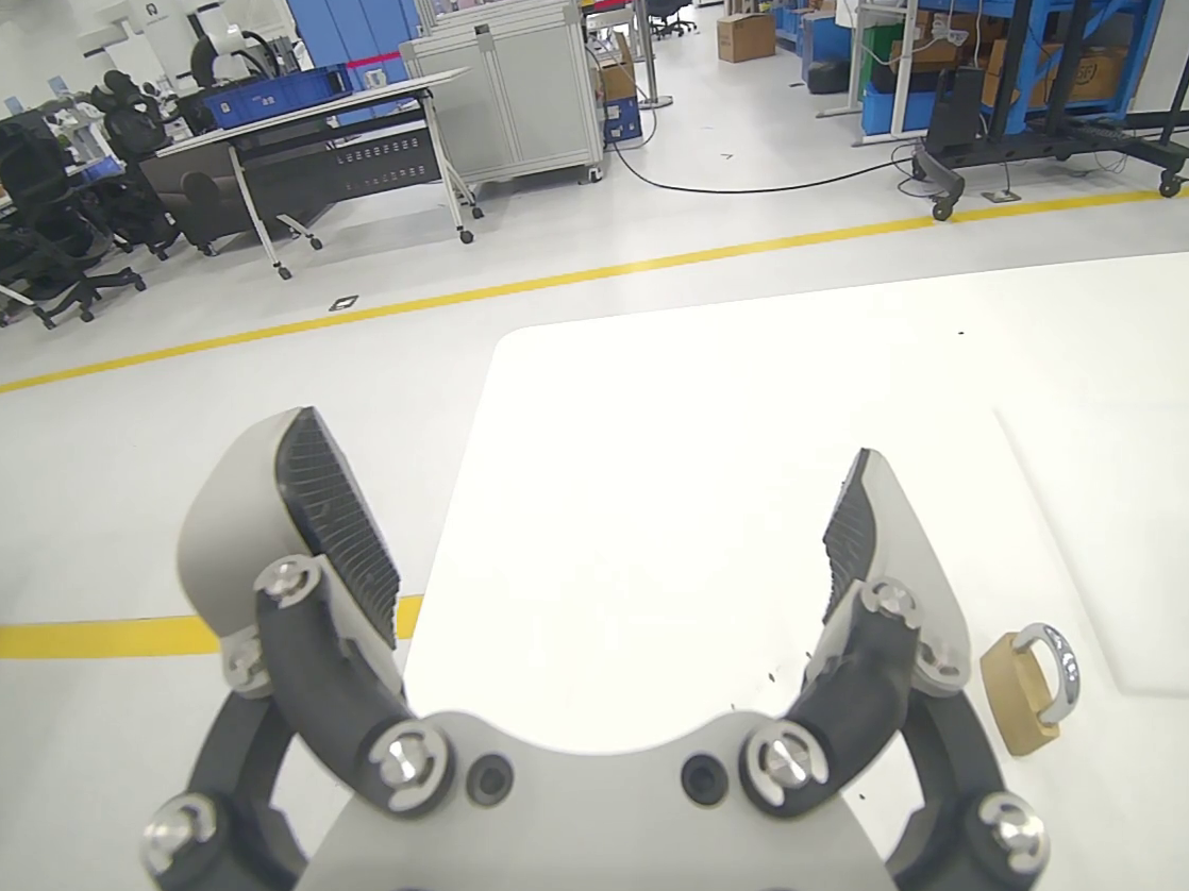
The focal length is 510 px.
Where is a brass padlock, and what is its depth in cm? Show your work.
Pixel: (1027, 715)
Edges: (1014, 633), (1055, 738)
Size in the image = sqrt((1055 - 1014)^2 + (738 - 633)^2) = 113 px
Real size: about 4.5 cm
Depth = focal length * real size / size in the image = 510 * 4.5 / 113 = 20.3 cm
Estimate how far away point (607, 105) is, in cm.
378.8
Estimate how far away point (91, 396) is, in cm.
220.5
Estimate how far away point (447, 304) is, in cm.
226.6
